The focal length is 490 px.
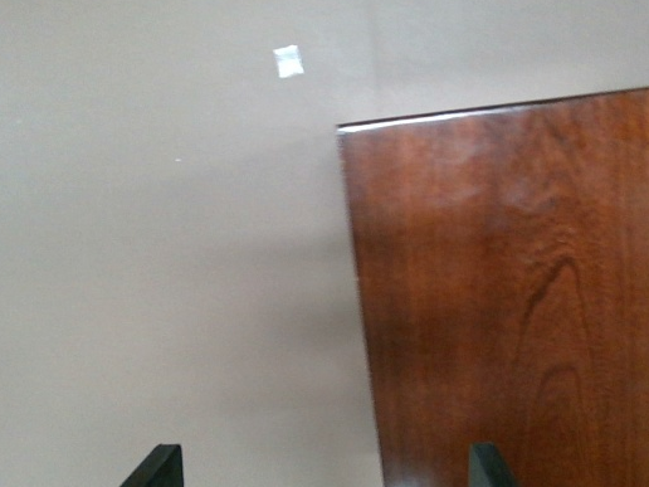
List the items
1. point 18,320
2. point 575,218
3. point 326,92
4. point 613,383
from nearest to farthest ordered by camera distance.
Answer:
1. point 575,218
2. point 613,383
3. point 326,92
4. point 18,320

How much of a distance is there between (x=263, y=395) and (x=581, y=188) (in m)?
0.46

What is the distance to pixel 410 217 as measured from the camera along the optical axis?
13.86 inches

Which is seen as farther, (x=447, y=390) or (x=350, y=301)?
(x=350, y=301)

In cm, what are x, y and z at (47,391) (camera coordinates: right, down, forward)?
(-36.8, 19.8, 65.8)

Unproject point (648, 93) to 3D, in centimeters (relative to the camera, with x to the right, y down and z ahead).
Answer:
(21.8, -10.1, 31.8)

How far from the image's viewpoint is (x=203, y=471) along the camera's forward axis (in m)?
0.67

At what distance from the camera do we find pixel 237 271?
59.5cm

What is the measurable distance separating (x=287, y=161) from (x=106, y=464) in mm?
492

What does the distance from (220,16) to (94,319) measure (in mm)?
390

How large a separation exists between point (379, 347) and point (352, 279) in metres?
0.21

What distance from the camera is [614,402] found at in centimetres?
37.1

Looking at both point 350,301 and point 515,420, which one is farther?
point 350,301

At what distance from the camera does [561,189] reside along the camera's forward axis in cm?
33.7

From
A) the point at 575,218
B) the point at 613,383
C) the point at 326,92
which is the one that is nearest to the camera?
the point at 575,218

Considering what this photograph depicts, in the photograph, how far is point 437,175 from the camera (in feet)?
1.12

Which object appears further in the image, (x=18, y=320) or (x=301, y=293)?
(x=18, y=320)

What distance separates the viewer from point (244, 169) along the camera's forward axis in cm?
56.6

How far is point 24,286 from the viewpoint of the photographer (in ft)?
2.05

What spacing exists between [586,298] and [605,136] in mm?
119

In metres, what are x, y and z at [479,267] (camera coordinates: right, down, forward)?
(0.116, 0.018, 0.356)

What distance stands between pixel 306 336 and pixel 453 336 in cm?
26.9

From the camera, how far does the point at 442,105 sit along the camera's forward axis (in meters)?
0.53
